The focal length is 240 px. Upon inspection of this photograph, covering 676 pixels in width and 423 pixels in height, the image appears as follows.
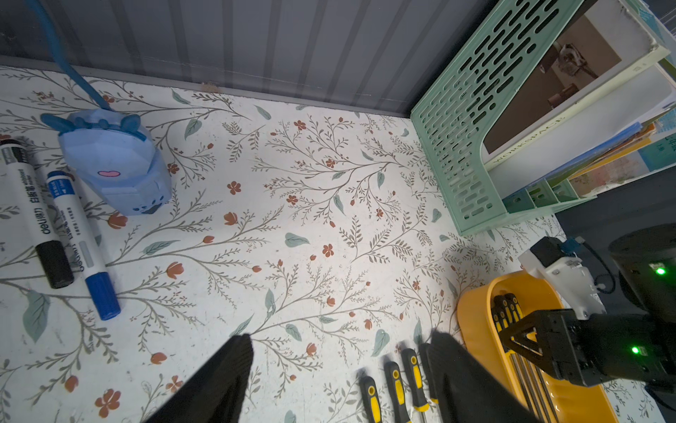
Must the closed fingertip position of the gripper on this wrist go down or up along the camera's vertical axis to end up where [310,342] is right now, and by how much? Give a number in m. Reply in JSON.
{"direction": "down", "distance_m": 0.084}

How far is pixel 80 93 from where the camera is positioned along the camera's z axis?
10.46 inches

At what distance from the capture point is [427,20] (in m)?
0.347

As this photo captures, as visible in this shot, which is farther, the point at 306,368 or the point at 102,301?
the point at 306,368

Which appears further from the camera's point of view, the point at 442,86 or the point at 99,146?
the point at 442,86

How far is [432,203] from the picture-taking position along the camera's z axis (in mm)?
414

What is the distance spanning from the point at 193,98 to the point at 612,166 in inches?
27.37

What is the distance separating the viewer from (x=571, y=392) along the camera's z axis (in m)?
0.333

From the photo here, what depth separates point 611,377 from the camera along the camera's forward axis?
238 mm

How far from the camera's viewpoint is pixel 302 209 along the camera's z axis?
31.7 centimetres

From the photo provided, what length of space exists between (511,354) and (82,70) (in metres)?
0.673

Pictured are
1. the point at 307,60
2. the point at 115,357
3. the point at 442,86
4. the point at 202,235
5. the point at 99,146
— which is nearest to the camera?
the point at 99,146

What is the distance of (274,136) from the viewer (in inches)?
13.50

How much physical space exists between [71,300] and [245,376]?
0.731 ft

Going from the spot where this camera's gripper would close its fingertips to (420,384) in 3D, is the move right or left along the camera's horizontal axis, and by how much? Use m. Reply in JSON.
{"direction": "right", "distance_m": 0.096}

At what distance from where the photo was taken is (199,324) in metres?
0.229

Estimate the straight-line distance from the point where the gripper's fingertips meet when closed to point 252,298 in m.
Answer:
0.188

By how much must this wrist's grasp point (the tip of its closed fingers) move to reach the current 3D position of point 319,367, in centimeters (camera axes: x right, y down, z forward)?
(-2.0, 10.6, 15.8)

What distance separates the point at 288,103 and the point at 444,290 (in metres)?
0.361

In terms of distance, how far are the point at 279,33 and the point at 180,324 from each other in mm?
345

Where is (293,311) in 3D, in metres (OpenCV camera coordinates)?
(-0.049, 0.105, 0.265)

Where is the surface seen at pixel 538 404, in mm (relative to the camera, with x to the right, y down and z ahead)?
(289, 259, 339)

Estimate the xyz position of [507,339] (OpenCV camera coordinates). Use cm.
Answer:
(24.0, 16.9, 33.3)

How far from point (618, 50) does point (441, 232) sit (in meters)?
0.265

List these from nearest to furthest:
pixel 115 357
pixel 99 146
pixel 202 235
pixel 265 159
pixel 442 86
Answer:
pixel 99 146
pixel 115 357
pixel 202 235
pixel 265 159
pixel 442 86

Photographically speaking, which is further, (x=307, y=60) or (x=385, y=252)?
(x=307, y=60)

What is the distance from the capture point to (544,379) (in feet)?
1.174
